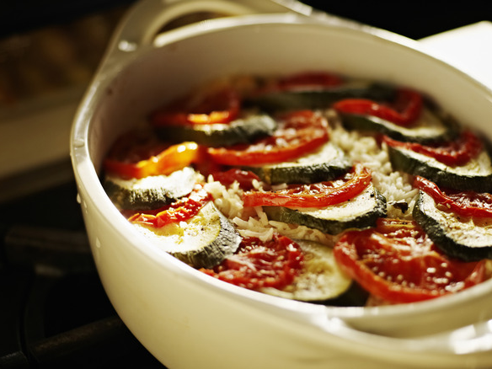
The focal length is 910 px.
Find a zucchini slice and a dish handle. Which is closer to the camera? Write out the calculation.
Zucchini slice: pixel (322, 96), depth ~ 49.6 cm
Dish handle: pixel (491, 330), depth ~ 30.6 cm
Comparison: 30.6 < 49.6
Answer: dish handle
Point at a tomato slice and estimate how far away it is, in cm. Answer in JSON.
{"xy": [403, 264], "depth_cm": 37.1}
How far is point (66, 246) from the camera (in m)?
0.452
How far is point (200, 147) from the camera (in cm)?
46.0
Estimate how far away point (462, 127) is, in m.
0.474
